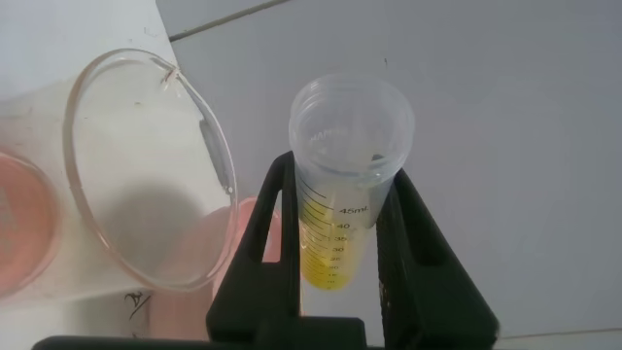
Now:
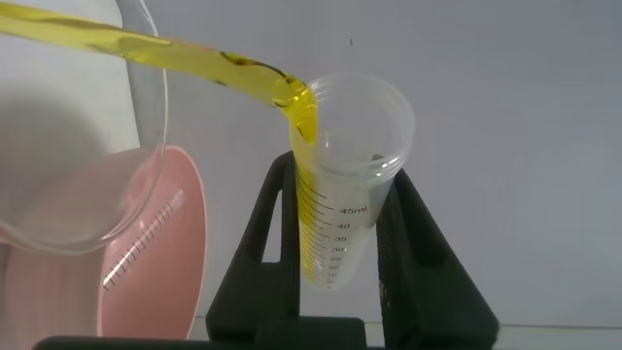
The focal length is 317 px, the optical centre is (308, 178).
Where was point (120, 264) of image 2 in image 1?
hidden
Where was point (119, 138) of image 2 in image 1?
[210, 203]
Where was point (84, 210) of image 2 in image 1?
[193, 257]
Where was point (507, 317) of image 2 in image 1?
out of view
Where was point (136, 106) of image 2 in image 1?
[219, 174]
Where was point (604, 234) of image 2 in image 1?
out of view
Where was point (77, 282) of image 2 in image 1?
[197, 312]
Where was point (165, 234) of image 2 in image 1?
hidden
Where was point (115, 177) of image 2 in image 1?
[210, 229]
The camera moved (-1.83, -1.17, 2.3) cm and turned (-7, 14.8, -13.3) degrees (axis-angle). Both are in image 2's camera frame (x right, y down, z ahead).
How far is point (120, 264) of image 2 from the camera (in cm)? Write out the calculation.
In image 1: hidden, so can't triangulate
Estimated depth ≈ 23.0 cm
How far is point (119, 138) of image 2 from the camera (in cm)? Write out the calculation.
In image 1: (210, 203)
Lens distortion: small
With the camera's turn undone = (210, 203) rotated by (7, -14.8, 13.3) degrees = (111, 128)
Shift in y = 128 - 138 = -10 px
Pixels from centre = 128 - 178 = -50 px
Depth = (focal length · move down - pixels from centre · move ahead) / shift = (317 · (-1.17) - (-50) · 2.3) / (-10) = (-370.89 - (-115)) / (-10) = -255.89 / (-10) = 25.6 cm
